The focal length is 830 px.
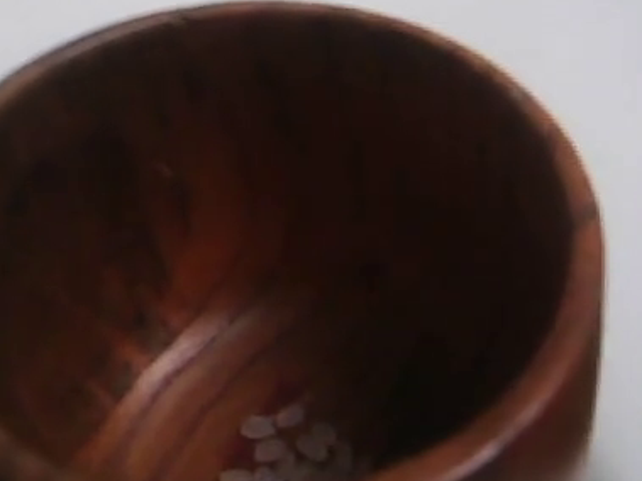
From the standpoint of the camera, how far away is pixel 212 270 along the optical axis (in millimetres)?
124

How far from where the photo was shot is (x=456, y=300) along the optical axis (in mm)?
114

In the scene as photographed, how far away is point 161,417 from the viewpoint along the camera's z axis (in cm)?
11.9

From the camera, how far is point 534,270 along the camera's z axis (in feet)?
0.305

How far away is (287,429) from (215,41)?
0.185 ft

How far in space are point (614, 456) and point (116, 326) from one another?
8.9 cm

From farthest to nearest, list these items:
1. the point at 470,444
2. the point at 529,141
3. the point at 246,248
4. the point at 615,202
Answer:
the point at 615,202
the point at 246,248
the point at 529,141
the point at 470,444

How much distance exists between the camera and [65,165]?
0.098 meters

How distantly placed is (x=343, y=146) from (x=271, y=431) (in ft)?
0.138

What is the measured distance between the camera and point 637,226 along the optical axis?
7.31 inches

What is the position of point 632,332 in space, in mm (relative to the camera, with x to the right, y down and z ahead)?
(61, 18, 167)

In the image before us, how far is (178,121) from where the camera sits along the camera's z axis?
0.106m

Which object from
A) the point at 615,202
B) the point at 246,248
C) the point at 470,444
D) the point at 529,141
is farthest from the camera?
the point at 615,202

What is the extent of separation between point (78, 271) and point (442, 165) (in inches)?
1.89

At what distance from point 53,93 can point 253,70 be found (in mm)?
25

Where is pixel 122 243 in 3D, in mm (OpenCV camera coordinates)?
(-26, 0, 111)

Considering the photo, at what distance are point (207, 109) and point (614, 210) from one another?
0.115 m

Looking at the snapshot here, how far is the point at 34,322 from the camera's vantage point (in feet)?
0.330

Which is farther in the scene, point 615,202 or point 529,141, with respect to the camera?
point 615,202

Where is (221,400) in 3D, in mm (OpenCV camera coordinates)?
(-14, 23, 123)

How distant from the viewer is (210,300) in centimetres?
12.6

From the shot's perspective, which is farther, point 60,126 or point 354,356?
point 354,356

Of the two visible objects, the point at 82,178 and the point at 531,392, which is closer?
the point at 531,392
